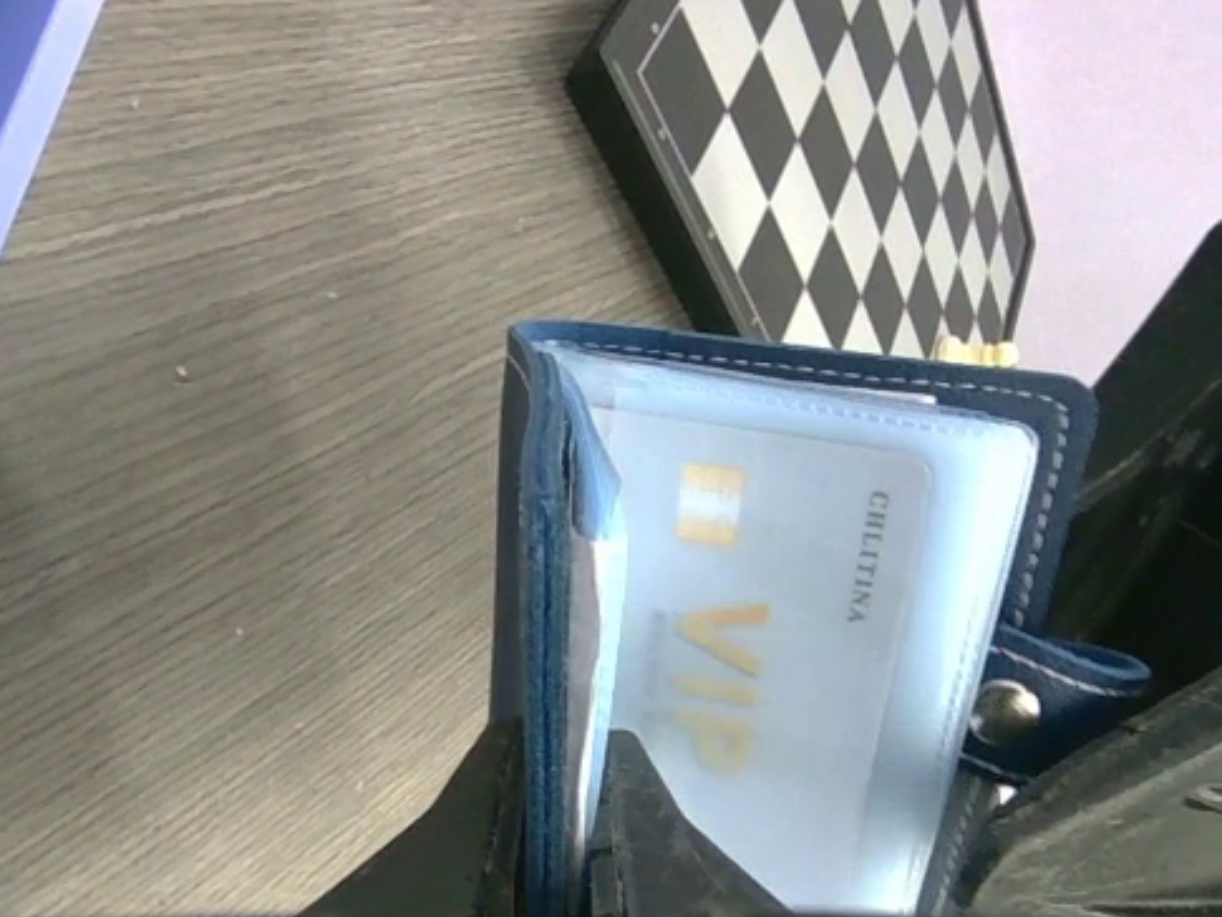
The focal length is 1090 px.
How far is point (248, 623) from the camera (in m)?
0.226
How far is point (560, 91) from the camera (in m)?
0.306
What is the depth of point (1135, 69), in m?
0.599
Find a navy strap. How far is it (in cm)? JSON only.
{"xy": [1072, 686], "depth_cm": 14.9}
